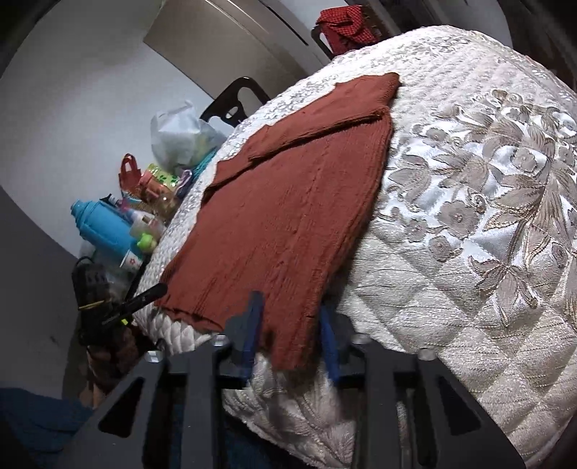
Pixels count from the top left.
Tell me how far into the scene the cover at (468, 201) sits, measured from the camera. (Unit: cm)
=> 9.1
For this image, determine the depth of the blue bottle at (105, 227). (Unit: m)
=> 0.580
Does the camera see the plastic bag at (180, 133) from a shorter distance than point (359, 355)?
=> No.
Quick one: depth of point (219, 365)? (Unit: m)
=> 0.071
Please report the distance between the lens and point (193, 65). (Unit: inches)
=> 39.9
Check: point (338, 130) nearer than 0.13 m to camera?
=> No.
